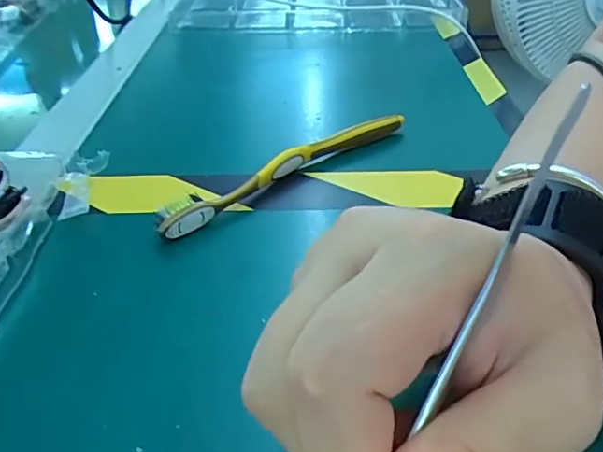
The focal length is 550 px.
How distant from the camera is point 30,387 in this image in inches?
8.30

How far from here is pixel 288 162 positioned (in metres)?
0.32

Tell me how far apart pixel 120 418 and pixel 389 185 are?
0.629 feet

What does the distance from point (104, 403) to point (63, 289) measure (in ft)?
0.23

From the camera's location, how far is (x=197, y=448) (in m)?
0.19

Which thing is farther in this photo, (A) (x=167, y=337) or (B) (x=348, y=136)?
(B) (x=348, y=136)

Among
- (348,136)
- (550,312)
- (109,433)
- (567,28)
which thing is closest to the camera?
(550,312)

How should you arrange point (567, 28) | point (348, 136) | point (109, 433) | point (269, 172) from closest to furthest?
point (109, 433)
point (269, 172)
point (348, 136)
point (567, 28)

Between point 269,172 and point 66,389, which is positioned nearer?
point 66,389

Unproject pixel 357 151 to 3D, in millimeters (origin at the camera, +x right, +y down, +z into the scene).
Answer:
(36, -48, 355)

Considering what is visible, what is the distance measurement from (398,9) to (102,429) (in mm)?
482

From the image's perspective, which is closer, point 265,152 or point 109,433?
point 109,433

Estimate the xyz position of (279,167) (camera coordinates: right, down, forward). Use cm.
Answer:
(-1.3, -3.4, 32.0)

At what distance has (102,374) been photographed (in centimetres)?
21.6

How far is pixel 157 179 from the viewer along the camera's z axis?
334 mm

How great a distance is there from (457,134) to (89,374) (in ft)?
1.91

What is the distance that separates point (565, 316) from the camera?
0.13m

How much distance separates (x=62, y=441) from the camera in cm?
19.1

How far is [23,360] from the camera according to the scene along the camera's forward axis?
22.1 cm

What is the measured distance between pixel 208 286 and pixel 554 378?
16.7 centimetres

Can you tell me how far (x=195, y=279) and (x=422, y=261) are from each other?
0.16 m

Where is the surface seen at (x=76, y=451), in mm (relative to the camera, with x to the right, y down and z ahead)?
(-76, 76, 187)

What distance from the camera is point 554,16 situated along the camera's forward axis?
0.68 m
